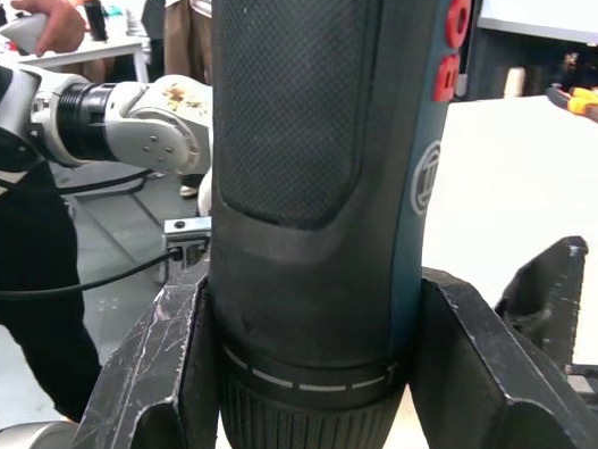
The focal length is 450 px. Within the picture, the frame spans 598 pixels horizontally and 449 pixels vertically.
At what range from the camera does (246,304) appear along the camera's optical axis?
7.1cm

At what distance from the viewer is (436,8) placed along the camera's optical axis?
59 mm

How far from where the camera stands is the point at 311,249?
0.214 ft

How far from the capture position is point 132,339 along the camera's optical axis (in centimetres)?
6.6

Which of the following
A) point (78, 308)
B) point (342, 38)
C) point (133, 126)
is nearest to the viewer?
point (342, 38)

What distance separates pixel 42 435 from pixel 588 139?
653mm

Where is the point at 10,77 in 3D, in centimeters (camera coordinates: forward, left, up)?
(28.1, 19.0, 9.7)

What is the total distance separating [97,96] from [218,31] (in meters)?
0.25

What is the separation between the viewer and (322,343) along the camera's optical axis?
0.231ft

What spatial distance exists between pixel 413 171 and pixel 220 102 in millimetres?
30

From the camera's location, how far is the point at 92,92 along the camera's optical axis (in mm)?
283

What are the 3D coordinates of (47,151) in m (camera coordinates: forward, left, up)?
(0.295, 0.173, 0.050)

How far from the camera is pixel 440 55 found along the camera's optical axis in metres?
0.06

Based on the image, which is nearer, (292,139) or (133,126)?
(292,139)

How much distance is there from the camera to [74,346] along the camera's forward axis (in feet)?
2.70

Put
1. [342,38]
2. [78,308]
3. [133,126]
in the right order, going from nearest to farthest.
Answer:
[342,38] → [133,126] → [78,308]

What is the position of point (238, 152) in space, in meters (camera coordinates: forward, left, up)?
(0.066, 0.009, 0.011)

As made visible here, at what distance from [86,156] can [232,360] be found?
0.27m

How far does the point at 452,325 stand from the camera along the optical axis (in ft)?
0.23

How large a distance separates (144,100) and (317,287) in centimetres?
24.8

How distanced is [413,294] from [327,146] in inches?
1.23

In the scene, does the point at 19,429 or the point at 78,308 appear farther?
the point at 78,308

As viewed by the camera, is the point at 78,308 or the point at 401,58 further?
the point at 78,308
